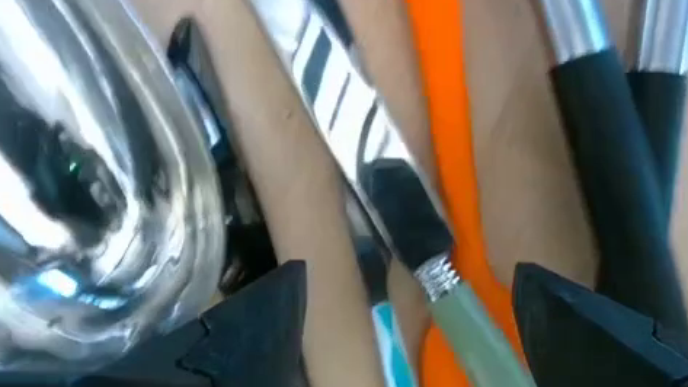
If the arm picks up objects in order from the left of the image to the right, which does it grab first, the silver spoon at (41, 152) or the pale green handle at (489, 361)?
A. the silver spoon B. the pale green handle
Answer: A
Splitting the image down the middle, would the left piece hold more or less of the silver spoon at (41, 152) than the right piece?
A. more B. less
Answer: A
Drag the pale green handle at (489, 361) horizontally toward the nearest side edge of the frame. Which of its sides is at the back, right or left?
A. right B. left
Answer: B
